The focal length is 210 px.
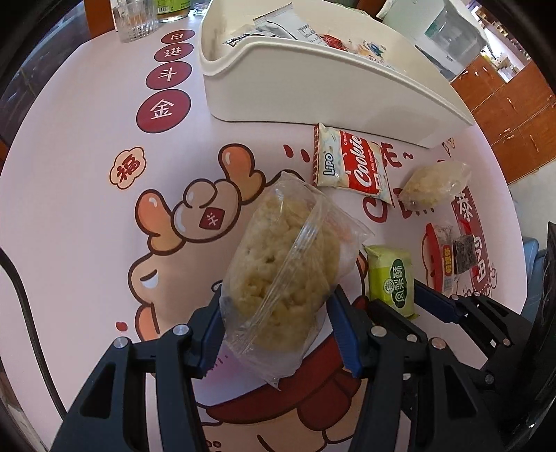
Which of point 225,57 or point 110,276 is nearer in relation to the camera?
point 225,57

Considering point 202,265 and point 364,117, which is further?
point 364,117

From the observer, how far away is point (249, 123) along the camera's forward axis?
0.554 feet

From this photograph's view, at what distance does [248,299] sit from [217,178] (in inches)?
3.83

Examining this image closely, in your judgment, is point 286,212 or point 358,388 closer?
point 286,212

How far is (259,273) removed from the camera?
0.094m

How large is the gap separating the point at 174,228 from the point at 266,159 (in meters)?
0.088

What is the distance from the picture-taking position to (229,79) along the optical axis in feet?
0.371

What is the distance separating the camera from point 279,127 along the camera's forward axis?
0.174 metres

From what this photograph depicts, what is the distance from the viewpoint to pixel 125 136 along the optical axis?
0.142 m

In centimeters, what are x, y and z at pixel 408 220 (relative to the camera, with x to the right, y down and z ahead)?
(13.0, -1.5, 18.3)

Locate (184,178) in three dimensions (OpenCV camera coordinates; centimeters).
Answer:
(-6.9, -4.3, 14.5)

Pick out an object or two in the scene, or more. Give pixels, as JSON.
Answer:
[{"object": "pink cartoon-printed cloth", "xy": [87, 208]}, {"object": "drinking glass", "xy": [133, 17]}]

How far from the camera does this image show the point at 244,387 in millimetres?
118

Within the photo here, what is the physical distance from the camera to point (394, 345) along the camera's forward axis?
0.065 m

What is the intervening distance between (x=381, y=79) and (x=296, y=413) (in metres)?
0.261

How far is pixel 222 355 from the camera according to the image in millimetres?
121

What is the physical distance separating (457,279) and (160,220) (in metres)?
0.311
